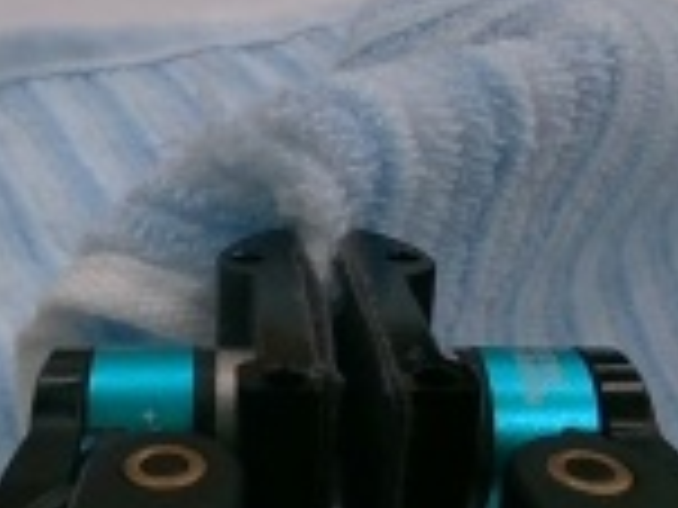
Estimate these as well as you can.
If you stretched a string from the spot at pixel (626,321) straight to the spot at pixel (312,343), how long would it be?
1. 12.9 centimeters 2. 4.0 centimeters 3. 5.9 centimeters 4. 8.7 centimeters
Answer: 1.
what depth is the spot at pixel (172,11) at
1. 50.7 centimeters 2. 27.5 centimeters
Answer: 2.
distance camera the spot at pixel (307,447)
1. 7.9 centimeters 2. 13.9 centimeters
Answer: 1.
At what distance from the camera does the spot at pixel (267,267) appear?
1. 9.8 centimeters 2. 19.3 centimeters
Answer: 1.
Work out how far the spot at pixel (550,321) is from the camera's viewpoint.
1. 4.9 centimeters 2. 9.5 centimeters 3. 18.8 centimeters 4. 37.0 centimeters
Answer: 3.
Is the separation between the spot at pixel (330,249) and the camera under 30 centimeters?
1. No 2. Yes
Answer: 2.
